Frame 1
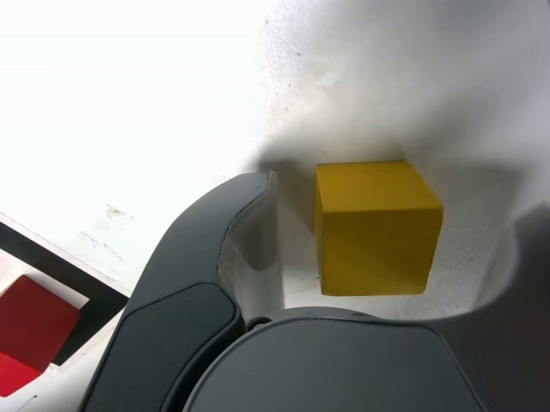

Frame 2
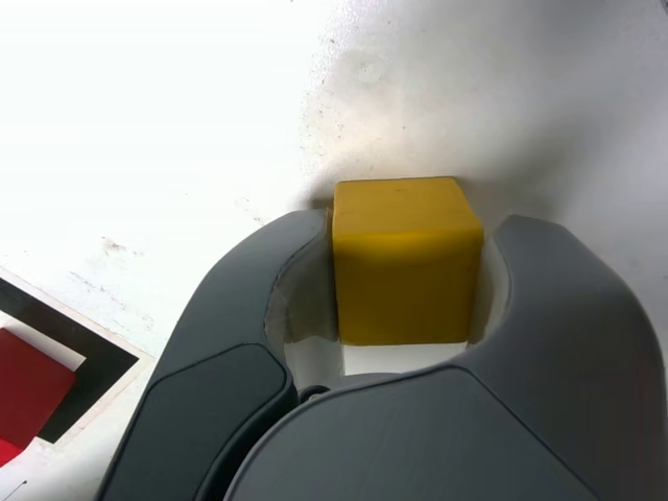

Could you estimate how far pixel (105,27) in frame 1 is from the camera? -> Somewhere near 12.1 cm.
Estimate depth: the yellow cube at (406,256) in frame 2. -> Around 10.5 cm.
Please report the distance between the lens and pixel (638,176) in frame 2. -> About 13.7 cm from the camera.
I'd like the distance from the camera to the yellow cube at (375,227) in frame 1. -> The camera is 11.5 cm from the yellow cube at (375,227) in frame 1.
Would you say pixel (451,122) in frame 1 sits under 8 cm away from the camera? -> no
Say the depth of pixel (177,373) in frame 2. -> Depth: 7.2 cm.
